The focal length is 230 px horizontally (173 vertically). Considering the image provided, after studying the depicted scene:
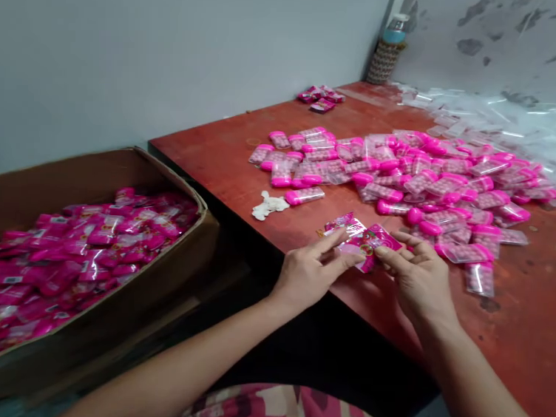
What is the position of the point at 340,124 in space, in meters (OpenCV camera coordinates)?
(0.176, -0.315, 0.612)

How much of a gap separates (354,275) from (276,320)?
14.8 cm

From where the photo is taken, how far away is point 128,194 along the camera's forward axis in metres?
0.617

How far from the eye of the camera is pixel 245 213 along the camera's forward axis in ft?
1.366

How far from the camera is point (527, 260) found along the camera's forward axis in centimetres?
33.1

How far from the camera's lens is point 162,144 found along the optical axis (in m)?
0.565

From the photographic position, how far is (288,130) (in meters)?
0.599

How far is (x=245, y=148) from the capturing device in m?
0.549

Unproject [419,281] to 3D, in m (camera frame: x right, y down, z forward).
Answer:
(0.151, 0.104, 0.229)

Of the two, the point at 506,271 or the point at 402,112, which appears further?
the point at 402,112

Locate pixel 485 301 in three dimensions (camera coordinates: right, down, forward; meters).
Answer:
(0.296, 0.178, 0.295)

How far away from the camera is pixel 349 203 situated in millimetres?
421

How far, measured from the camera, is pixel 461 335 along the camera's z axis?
7.90 inches

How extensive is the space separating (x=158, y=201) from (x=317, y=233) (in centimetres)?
44.5

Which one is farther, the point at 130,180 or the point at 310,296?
the point at 130,180

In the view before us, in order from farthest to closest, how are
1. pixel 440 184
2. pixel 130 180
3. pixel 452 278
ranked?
1. pixel 130 180
2. pixel 440 184
3. pixel 452 278

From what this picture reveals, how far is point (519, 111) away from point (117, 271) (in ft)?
3.756

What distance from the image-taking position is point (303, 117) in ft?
2.089

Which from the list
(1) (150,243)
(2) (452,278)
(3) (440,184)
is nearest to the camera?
(2) (452,278)

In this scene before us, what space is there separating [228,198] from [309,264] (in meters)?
0.250

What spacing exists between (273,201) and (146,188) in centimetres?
38.4

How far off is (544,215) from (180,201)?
815mm

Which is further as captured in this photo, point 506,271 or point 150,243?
point 150,243
